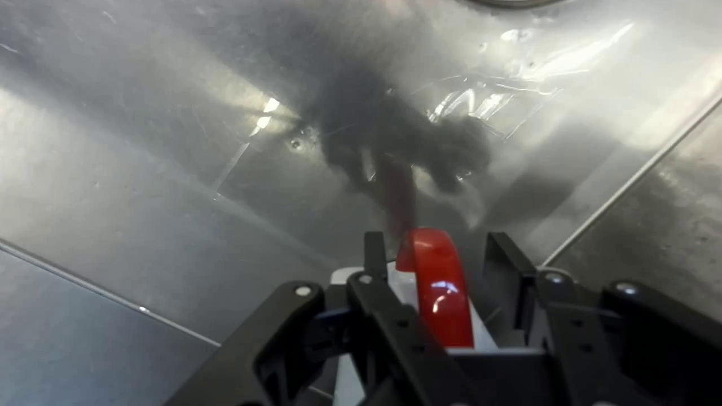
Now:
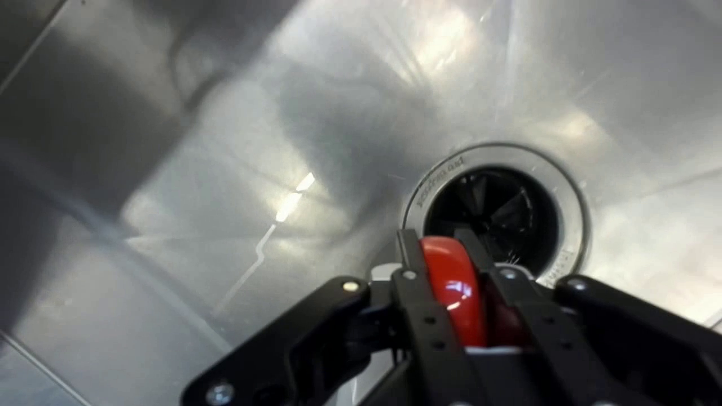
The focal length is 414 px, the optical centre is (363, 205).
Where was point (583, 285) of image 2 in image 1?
on the gripper
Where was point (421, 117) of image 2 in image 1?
out of view
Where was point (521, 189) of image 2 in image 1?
out of view
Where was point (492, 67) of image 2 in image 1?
out of view
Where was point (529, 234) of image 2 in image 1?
out of view
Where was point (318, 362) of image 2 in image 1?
on the gripper
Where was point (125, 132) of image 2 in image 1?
out of view
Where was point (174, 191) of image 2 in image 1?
out of view
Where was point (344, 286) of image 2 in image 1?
on the gripper
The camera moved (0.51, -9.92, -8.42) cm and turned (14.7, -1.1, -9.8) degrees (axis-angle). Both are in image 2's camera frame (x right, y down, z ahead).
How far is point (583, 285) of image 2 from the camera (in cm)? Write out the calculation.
Same point in image 1: it moves with the camera, so can't triangulate
Depth: about 11.8 cm
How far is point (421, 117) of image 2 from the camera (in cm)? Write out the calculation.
Same point in image 1: out of view, so can't triangulate
Depth: about 25.4 cm
